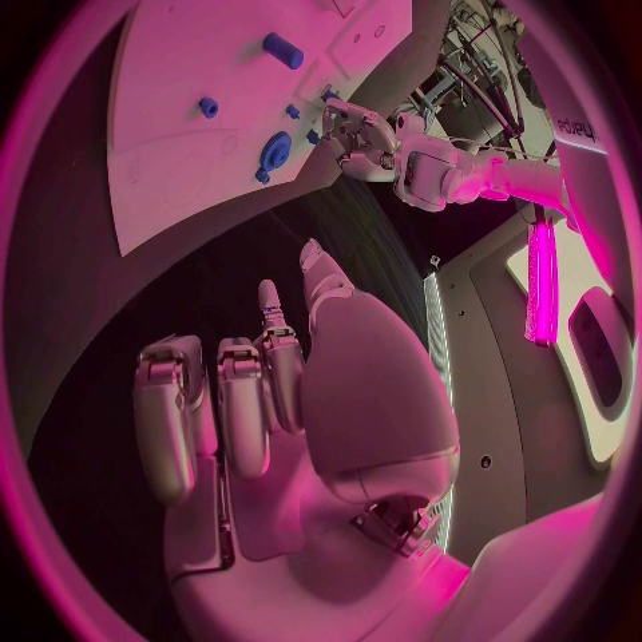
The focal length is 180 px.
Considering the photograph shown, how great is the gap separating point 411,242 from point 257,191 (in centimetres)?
282.5

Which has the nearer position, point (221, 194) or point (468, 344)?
point (221, 194)

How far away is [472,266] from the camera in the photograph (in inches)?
74.95

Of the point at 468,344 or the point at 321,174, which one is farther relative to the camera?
the point at 468,344

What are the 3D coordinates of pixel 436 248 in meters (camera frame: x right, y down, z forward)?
(1.928, -0.929, 2.419)

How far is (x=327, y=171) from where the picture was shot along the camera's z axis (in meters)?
0.563

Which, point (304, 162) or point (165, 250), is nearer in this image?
point (165, 250)

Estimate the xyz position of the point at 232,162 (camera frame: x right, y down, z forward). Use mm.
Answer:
(-115, -173, 195)

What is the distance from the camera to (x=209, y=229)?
0.278m

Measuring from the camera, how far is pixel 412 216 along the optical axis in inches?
92.91

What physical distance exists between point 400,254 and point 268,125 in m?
2.431

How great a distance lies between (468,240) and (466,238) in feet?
0.179

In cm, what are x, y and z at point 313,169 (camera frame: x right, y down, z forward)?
(-0.7, -35.5, 45.8)

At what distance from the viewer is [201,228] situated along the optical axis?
254 millimetres

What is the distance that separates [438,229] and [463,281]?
0.829m

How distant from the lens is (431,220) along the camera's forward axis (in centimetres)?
229.5

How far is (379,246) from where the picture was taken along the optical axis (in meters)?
1.804

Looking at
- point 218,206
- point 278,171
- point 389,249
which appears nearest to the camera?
point 218,206

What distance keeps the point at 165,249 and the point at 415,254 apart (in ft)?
10.048

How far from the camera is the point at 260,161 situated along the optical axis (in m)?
0.242

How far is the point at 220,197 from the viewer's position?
0.230m

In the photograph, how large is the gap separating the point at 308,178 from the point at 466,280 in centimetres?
245.5

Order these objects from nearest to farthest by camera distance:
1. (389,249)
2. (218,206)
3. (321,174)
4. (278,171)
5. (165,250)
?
(165,250) → (218,206) → (278,171) → (321,174) → (389,249)
